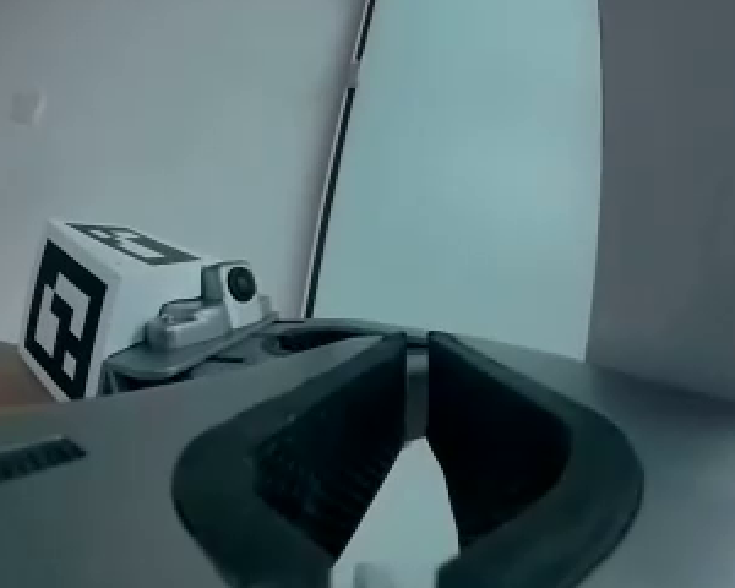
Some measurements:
Question: What's the range from the camera to the spot at 417,253?
(A) 45 cm
(B) 177 cm
(C) 90 cm
Answer: A

Question: What distance is the door panel located at 478,28 from the camera at?
(A) 20 cm
(B) 11 cm
(C) 33 cm
Answer: C

Question: How much distance separates the camera from the spot at 214,192?
(A) 24 cm
(B) 158 cm
(C) 46 cm
(D) 85 cm
Answer: D

